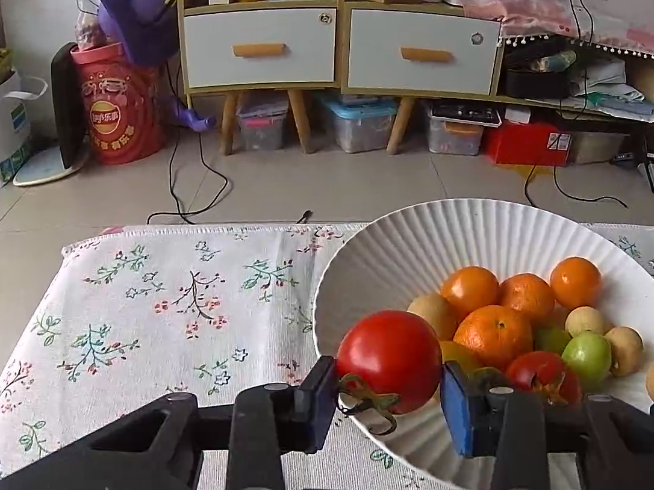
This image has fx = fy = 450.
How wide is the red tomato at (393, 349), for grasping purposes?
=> 3cm
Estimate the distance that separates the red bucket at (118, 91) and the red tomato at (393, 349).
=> 118cm
